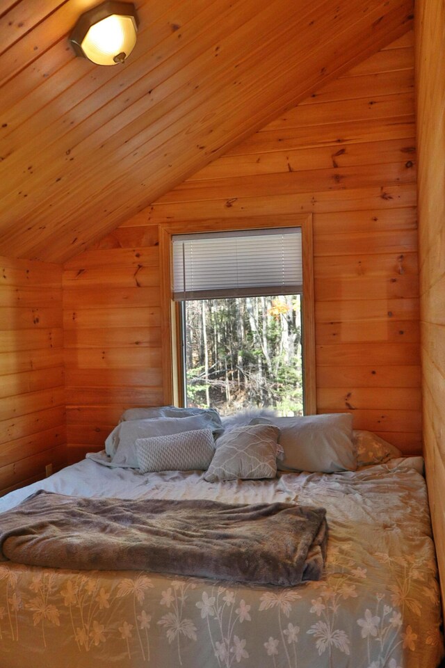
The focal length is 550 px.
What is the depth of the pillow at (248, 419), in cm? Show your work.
Edge pixels: (221, 426), (273, 411)
Physical size ≈ 33.9 cm
Size in pixels = sqrt((273 - 221)^2 + (426 - 411)^2) = 54 px
Depth = focal length * physical size / size in pixels = 550 * 33.9 / 54 = 345.3 cm
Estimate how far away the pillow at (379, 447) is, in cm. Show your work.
Edge pixels: (355, 452), (401, 452)
Physical size ≈ 25.2 cm
Size in pixels = 401 - 355 = 46 px
Depth = focal length * physical size / size in pixels = 550 * 25.2 / 46 = 301.3 cm
